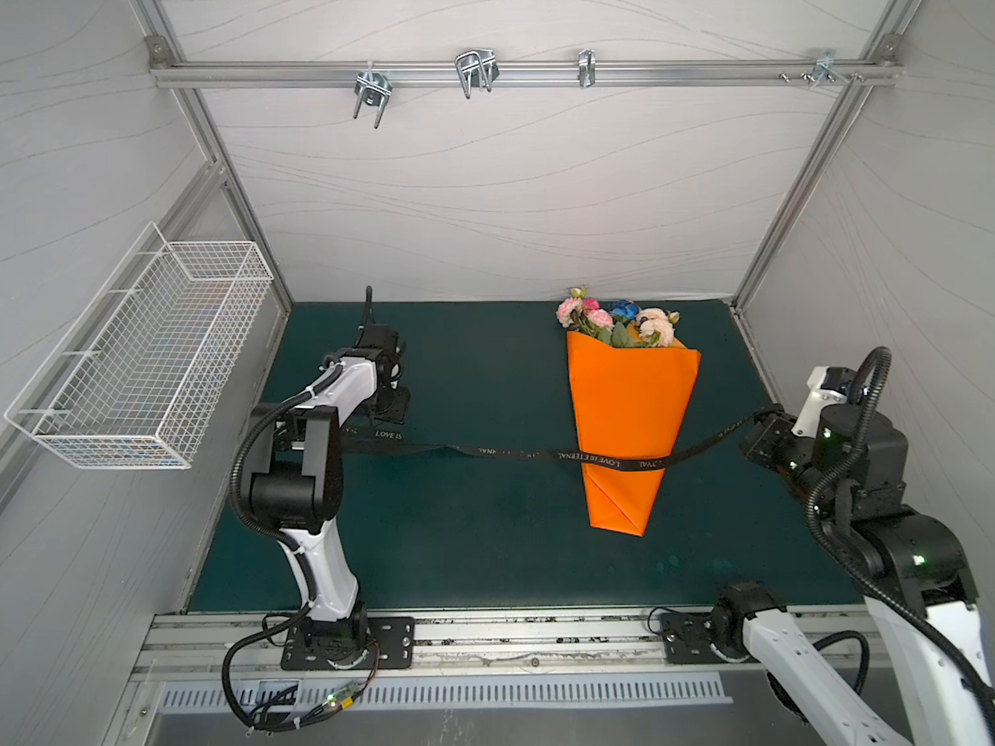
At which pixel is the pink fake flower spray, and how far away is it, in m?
(568, 311), 1.169 m
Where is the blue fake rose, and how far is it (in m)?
(629, 310), 1.170 m
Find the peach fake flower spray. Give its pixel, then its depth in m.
(654, 327), 1.122 m
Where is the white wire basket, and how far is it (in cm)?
(141, 379), 69.6 cm
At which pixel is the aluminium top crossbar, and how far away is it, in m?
(166, 75), 0.788 m
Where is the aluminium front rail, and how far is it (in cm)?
(173, 644), 76.4 cm
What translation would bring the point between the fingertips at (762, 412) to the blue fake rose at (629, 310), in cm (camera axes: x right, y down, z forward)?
-4.6, -18.1, 50.5
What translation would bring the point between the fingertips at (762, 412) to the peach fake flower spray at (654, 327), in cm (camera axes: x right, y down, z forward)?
-0.1, -13.6, 45.7
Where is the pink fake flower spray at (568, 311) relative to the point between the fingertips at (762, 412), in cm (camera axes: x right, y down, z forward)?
-19.6, -17.7, 50.4
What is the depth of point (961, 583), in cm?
40.3
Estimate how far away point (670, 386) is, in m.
1.055
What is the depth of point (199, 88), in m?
0.855
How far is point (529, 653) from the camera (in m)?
0.746
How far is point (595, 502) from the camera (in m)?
0.893
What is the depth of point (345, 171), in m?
0.988
